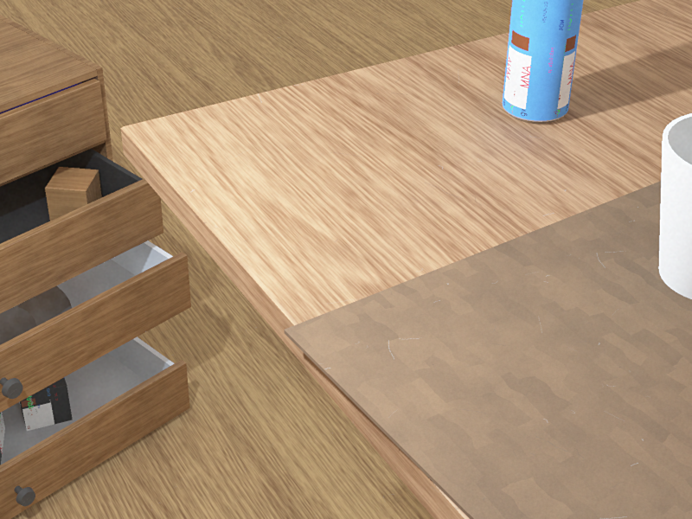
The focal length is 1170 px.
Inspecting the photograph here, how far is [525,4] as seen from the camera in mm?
874

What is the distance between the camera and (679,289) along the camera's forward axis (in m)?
0.735

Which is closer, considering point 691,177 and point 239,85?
point 691,177

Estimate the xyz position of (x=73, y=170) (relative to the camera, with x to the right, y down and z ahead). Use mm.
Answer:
(-405, -132, 1733)

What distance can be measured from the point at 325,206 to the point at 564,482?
29.7 cm

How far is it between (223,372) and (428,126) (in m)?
1.127

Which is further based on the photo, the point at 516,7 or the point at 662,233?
the point at 516,7

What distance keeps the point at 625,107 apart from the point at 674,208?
0.265m

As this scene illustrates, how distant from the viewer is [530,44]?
2.911 feet

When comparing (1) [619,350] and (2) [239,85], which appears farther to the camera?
(2) [239,85]

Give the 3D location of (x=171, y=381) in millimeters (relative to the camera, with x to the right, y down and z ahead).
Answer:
(-272, 191, 1821)

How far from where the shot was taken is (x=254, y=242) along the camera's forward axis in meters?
0.783

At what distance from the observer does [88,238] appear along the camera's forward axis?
1.608 m

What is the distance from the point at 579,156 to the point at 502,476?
352 mm

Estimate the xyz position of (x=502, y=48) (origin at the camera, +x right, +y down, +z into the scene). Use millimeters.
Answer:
(140, -189, 1044)

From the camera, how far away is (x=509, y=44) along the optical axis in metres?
0.907

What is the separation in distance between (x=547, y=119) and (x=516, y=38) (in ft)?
0.232

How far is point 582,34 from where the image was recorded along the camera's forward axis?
1071 millimetres

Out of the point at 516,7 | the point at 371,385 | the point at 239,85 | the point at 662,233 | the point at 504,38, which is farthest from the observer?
the point at 239,85

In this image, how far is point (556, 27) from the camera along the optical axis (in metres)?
0.876

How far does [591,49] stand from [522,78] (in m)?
0.167

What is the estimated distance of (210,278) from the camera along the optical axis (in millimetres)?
2194

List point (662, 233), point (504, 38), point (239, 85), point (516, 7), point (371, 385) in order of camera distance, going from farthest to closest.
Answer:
1. point (239, 85)
2. point (504, 38)
3. point (516, 7)
4. point (662, 233)
5. point (371, 385)
